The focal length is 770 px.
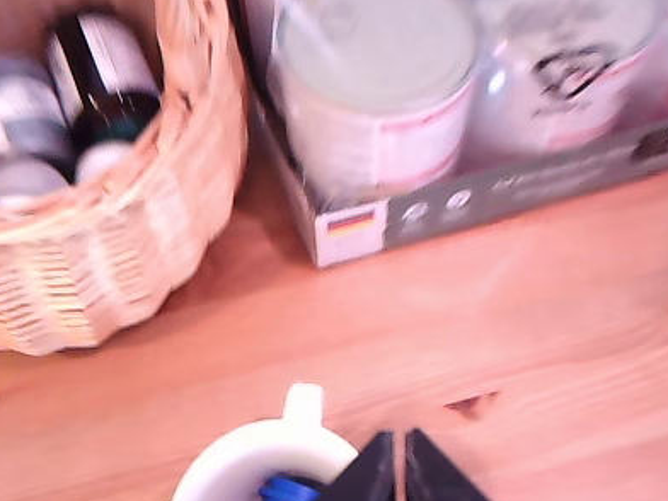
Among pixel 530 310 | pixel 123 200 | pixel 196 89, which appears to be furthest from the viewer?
pixel 530 310

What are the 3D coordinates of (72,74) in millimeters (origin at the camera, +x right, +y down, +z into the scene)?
(-142, -96, 433)

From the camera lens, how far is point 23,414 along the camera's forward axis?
1.310 feet

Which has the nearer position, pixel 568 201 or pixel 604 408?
pixel 604 408

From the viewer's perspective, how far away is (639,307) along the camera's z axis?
432 mm

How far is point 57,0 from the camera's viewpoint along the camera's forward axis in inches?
17.65

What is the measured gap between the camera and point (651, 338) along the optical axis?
1.384 ft

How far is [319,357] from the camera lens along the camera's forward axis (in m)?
0.417

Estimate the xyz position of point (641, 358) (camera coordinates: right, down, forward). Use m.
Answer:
(0.167, 0.059, 0.415)

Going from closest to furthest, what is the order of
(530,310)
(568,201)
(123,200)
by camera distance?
(123,200)
(530,310)
(568,201)

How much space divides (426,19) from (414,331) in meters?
0.163

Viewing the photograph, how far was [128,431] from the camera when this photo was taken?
0.394 metres

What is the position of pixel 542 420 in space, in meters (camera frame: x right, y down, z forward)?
(0.108, 0.088, 0.396)

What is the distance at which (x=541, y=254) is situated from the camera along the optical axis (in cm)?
45.2

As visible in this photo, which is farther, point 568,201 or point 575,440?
point 568,201

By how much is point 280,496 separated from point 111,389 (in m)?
0.120

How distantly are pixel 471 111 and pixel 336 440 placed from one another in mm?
191

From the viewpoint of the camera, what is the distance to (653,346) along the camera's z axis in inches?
16.48

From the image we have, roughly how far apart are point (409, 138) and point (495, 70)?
0.181 ft

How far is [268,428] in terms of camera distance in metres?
0.314

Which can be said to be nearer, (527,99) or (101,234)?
(101,234)

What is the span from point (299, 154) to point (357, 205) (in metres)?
0.040

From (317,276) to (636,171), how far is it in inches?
8.10
